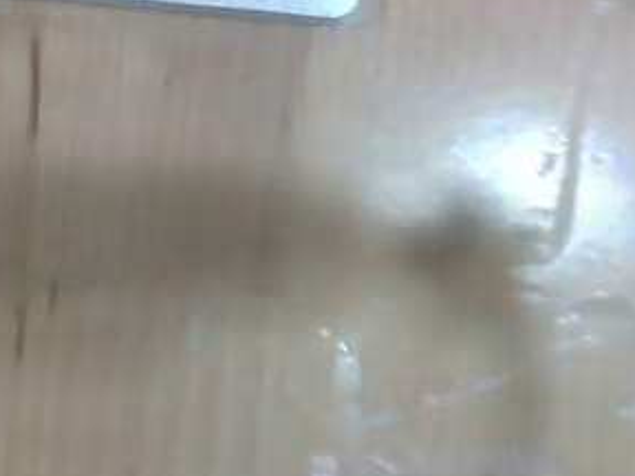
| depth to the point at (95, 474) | 0.231 meters |
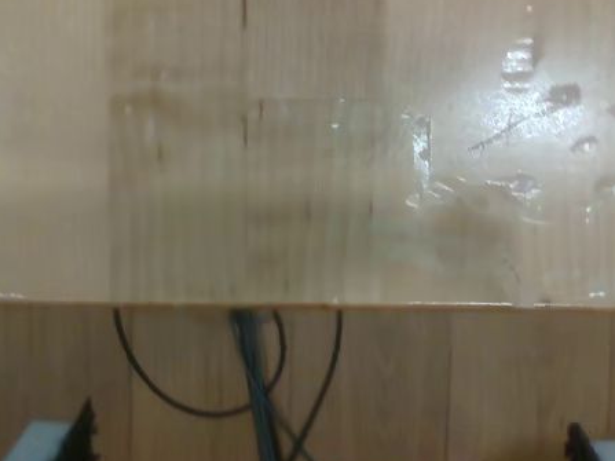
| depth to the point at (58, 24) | 0.265 meters |
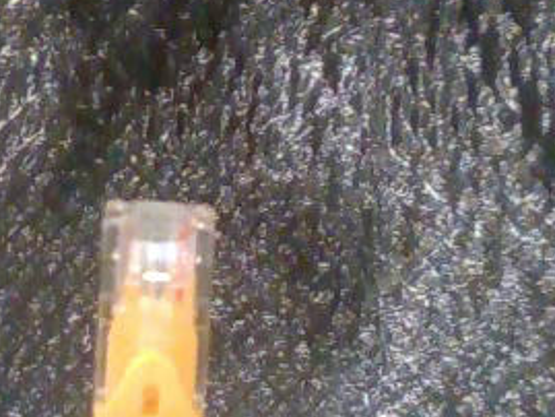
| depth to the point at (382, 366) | 0.407 meters |
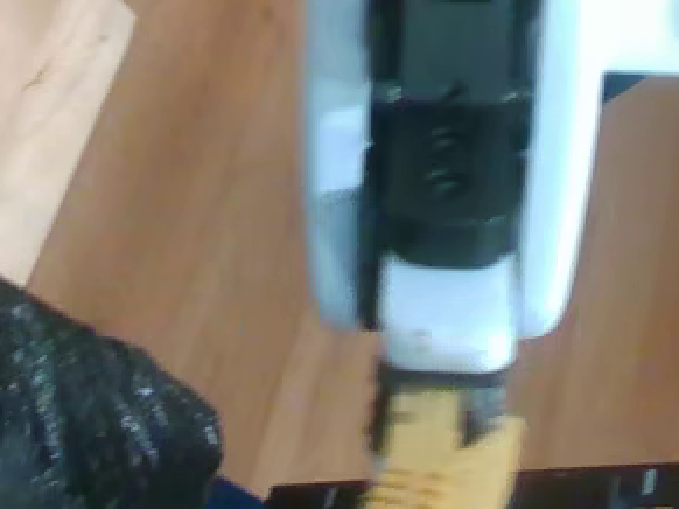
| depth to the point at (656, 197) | 2.452 meters |
